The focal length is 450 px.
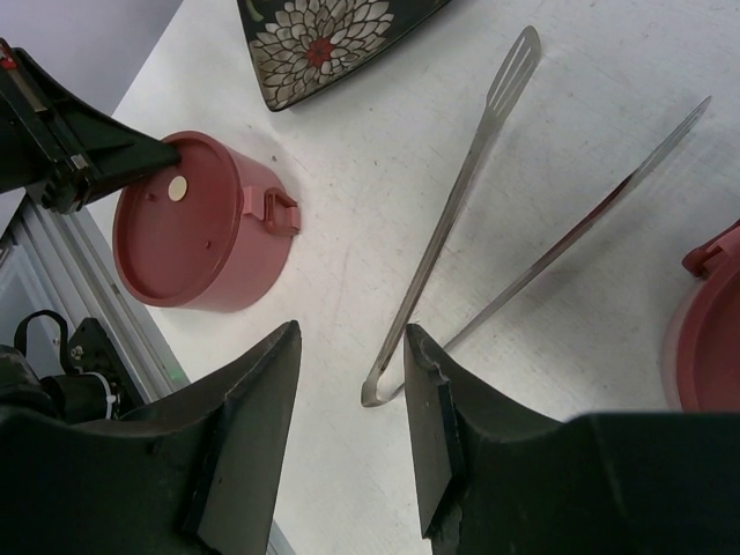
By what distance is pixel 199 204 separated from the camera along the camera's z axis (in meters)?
0.36

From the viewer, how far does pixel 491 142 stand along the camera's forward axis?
321 mm

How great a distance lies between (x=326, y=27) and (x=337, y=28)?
0.01 meters

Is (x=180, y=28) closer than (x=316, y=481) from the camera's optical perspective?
No

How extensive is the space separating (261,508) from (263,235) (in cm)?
27.6

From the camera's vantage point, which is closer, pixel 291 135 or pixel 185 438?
pixel 185 438

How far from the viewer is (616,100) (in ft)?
0.94

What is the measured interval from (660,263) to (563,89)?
131mm

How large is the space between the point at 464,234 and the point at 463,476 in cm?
27.0

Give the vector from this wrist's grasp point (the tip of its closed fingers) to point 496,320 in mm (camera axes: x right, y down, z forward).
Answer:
(91, 8, 155)

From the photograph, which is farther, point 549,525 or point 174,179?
point 174,179

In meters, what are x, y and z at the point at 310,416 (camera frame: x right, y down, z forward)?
(-0.048, 0.106, 0.361)

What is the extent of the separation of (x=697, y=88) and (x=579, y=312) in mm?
150

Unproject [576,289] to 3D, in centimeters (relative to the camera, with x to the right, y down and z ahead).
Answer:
(12.9, 0.3, 28.4)

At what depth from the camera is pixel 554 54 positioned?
1.011ft

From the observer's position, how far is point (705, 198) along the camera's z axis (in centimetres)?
25.8

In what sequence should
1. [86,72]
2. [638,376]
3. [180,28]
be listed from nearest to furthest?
[638,376], [180,28], [86,72]

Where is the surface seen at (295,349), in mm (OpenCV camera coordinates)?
(-23, 20, 140)

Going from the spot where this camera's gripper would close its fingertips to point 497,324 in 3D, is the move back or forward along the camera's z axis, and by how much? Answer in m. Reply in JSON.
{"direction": "forward", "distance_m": 0.154}

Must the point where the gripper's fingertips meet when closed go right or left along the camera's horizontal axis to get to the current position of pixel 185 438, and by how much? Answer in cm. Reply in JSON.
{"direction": "left", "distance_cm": 1.7}

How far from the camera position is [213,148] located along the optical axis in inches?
14.14

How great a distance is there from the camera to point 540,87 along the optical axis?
1.015ft

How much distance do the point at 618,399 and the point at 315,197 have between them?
269mm

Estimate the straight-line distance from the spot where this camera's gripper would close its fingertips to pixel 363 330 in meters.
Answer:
0.20

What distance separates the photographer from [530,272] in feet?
0.94

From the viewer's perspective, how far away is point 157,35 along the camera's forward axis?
0.56 m

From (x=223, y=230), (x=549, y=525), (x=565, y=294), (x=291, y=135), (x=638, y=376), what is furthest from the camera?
(x=291, y=135)
